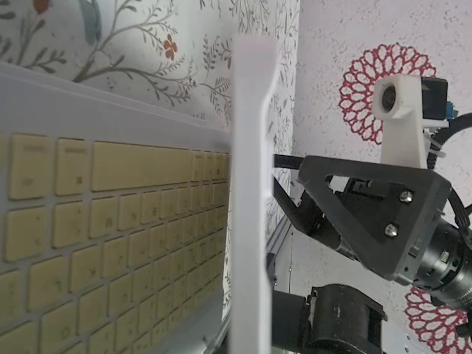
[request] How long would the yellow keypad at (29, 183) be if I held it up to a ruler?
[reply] 0.019 metres
